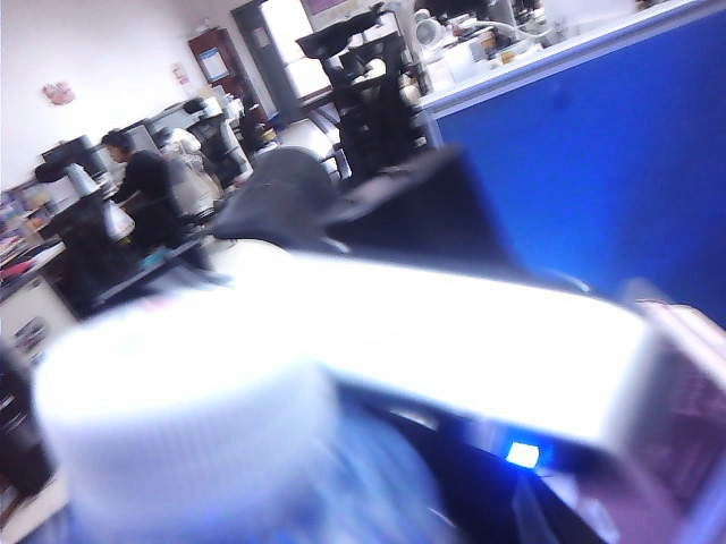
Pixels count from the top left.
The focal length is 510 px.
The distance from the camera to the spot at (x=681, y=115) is 0.53 meters.
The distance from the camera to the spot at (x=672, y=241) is 0.59 meters.
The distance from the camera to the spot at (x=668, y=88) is 0.51 meters.
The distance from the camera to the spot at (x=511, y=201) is 0.56 meters.
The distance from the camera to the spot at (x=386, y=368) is 0.10 meters.
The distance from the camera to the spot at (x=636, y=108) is 0.52 meters.
